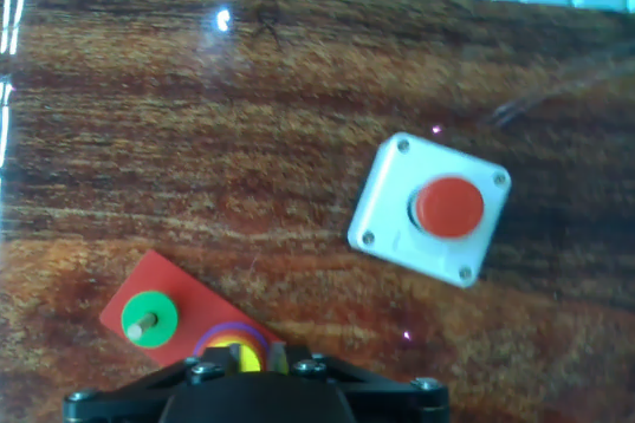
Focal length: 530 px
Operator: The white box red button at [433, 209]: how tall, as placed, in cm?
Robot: It's 9.5 cm tall.
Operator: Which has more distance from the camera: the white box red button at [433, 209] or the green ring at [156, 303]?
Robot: It would be the green ring.
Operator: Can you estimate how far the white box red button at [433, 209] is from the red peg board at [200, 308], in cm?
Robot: Close to 16.6 cm.
